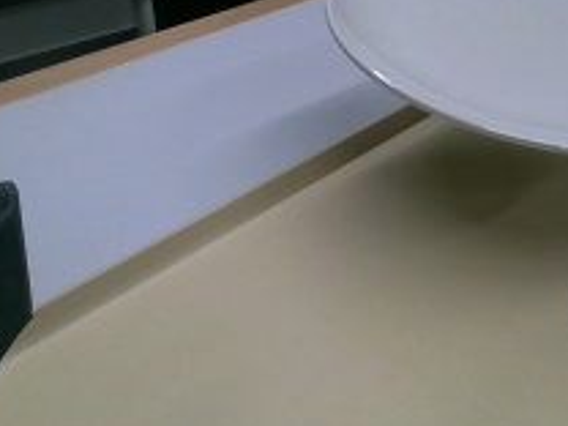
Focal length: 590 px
Roughly how far is the plate at (547, 42) from the tray at (380, 342) in the actual scene? (in centimeters)
=> roughly 18.6 centimeters
What is the distance between the camera and point (391, 107)? (in centimeters)
=> roughly 42.1 centimeters
What's the z-distance of the plate at (547, 42) from the camera? (in centimeters)
=> roughly 31.3 centimeters
Need the camera-distance difference: point (173, 69) minus the tray at (380, 342). (in centimeters)
=> roughly 24.5 centimeters
